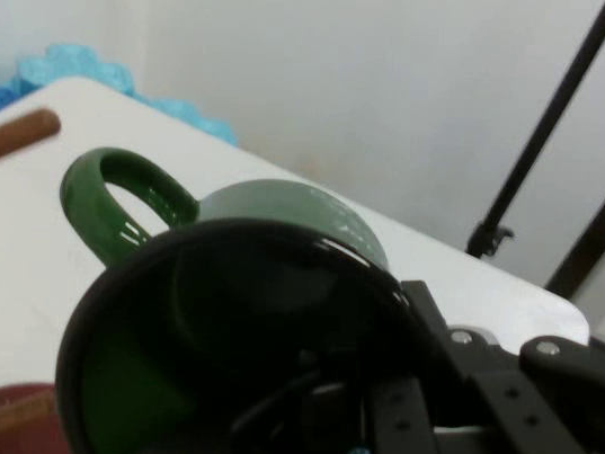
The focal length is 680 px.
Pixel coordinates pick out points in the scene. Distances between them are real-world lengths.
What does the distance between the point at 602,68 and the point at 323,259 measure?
0.88 metres

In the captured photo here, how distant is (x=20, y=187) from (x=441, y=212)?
696 mm

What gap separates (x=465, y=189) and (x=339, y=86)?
253mm

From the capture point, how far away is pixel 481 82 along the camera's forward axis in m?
0.97

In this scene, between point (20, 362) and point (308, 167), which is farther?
point (308, 167)

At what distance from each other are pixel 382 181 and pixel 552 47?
32.5 centimetres

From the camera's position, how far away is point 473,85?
97.5 centimetres

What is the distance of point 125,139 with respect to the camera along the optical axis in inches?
27.14

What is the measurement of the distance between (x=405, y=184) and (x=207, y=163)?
484 mm

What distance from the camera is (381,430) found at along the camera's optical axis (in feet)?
0.37

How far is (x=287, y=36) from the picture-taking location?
1027 millimetres

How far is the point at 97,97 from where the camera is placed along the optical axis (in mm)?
727

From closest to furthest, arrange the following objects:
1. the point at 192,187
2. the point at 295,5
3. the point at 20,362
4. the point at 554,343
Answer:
the point at 554,343, the point at 20,362, the point at 192,187, the point at 295,5

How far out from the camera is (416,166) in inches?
42.42

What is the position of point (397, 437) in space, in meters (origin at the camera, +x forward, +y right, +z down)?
(0.109, 0.015, 0.034)

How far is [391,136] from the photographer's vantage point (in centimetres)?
106.4

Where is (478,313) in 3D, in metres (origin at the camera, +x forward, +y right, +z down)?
(0.632, 0.162, 0.080)

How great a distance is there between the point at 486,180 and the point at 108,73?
1.879 feet

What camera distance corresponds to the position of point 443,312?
622mm

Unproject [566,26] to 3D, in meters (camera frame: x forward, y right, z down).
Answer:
(0.891, 0.335, -0.255)

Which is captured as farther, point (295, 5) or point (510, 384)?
point (295, 5)

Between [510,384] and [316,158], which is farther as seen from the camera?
[316,158]

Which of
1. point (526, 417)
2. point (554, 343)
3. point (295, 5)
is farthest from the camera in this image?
point (295, 5)
